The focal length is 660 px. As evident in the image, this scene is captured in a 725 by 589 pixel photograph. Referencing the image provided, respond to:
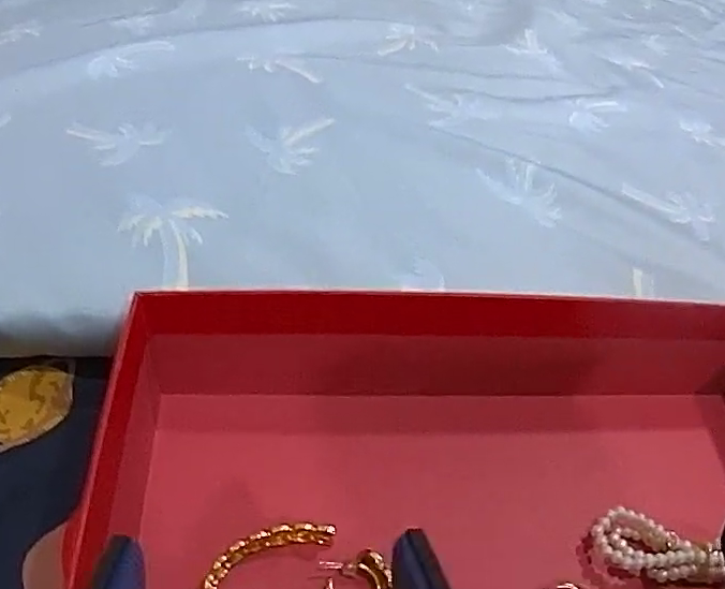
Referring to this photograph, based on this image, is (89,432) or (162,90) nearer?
(89,432)

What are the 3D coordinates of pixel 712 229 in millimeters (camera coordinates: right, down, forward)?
(168, -35, 283)

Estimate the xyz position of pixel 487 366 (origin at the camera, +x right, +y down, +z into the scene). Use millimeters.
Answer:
(44, 24, 227)

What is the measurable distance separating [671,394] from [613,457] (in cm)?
4.5

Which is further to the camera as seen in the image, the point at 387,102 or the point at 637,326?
the point at 387,102

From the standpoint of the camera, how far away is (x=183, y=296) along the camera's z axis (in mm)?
199

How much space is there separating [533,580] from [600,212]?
0.534 ft

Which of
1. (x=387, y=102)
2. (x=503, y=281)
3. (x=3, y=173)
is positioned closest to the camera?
(x=503, y=281)

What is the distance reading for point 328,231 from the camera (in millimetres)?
250

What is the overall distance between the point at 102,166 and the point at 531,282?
184mm

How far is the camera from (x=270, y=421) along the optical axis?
0.723 ft

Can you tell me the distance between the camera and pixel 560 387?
0.778ft

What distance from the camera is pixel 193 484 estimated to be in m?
0.20

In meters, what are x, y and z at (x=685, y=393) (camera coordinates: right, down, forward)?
(0.134, 0.036, 0.247)

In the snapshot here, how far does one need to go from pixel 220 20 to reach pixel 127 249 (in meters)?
0.23

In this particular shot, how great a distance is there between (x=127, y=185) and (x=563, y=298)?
0.577 ft

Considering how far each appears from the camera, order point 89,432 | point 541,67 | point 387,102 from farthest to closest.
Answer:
point 541,67
point 387,102
point 89,432

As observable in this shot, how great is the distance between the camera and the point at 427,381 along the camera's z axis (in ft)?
0.75

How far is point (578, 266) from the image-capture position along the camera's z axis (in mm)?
250

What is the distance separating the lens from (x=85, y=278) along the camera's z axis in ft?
0.72

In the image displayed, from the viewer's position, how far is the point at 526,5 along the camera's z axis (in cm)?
48.8

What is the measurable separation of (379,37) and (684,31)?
34.0 centimetres

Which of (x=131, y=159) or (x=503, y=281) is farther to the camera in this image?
(x=131, y=159)
